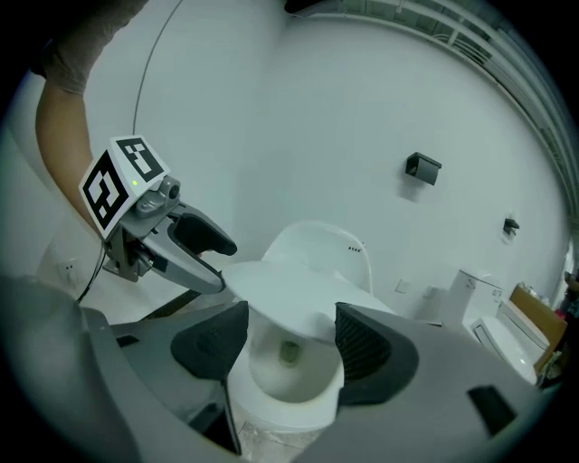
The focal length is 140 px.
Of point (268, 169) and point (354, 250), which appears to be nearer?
point (354, 250)

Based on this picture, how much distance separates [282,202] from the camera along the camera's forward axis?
2.791ft

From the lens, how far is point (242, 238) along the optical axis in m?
0.988

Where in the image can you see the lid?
(290, 290)

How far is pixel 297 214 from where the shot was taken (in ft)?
2.745

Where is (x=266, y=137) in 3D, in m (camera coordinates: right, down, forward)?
(-0.161, -0.645, 0.805)

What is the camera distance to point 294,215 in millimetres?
842

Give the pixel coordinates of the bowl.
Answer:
(284, 362)

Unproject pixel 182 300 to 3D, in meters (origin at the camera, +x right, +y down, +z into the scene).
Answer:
(-0.564, 0.357, 0.561)

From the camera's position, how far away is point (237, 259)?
1.038m

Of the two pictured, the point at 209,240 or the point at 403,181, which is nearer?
the point at 209,240

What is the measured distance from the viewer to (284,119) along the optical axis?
0.750 meters

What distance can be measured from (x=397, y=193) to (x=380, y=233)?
0.817 feet

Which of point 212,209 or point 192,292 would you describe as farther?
point 212,209

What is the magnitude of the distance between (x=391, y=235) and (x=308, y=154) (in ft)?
2.253

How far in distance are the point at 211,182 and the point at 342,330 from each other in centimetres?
86.7

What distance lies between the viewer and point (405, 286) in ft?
2.274

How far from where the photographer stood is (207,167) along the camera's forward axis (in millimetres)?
643

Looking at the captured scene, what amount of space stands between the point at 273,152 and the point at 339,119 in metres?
0.459
